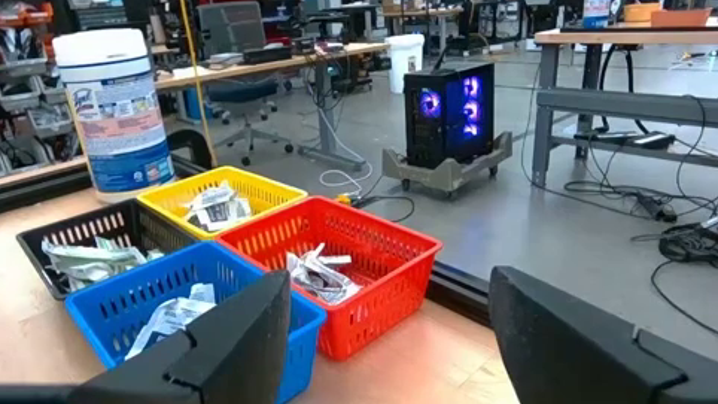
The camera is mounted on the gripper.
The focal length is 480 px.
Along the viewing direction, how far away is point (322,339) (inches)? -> Somewhere near 12.8 in.
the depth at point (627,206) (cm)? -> Roughly 250.1 cm from the viewpoint.
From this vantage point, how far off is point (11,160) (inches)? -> Close to 85.8 in.
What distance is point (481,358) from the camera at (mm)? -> It's 322 mm away.
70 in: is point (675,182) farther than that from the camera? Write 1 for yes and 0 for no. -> 1
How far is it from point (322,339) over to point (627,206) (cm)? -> Estimated: 258.8 cm.
